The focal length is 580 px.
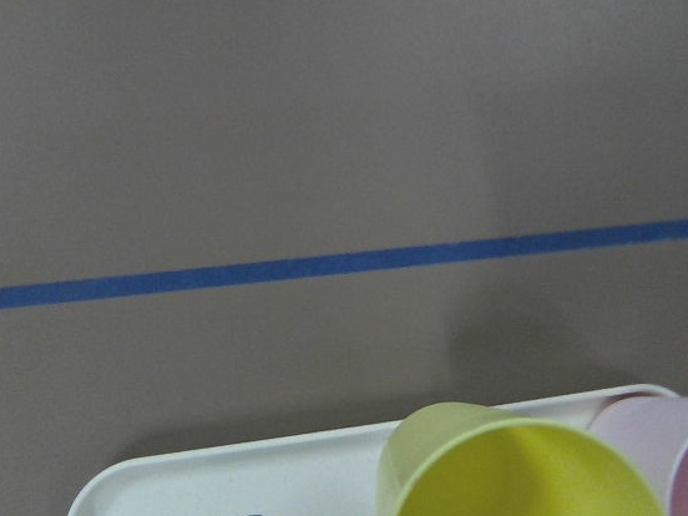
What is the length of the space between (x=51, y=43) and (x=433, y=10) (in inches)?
7.61

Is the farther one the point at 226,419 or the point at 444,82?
the point at 444,82

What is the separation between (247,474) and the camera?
275 mm

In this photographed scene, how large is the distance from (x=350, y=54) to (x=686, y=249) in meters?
0.20

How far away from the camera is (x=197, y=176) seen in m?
0.28

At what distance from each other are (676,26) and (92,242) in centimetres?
32.7

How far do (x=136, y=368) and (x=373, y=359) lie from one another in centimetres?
11.3

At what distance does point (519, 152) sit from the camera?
0.985 feet

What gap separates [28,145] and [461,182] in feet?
0.70

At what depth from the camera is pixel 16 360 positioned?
0.27 metres

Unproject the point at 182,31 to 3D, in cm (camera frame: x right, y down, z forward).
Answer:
(-8.1, -11.4, 28.9)

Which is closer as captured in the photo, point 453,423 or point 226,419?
point 453,423

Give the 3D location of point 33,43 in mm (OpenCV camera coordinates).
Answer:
(-153, -106, 282)

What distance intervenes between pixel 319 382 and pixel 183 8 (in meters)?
0.20

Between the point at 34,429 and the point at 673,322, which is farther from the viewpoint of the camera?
the point at 673,322

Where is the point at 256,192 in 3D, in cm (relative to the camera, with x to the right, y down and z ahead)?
(-4.4, -3.2, 28.7)

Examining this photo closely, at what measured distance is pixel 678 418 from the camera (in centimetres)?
22.8

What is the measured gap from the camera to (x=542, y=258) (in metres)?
0.30

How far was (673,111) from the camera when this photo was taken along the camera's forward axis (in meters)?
0.31

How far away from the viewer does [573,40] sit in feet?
1.01

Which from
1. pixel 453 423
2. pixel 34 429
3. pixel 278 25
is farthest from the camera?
pixel 278 25

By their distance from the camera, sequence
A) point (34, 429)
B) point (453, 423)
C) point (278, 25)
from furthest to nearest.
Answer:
point (278, 25)
point (34, 429)
point (453, 423)

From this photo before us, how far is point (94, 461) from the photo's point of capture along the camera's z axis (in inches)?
10.66
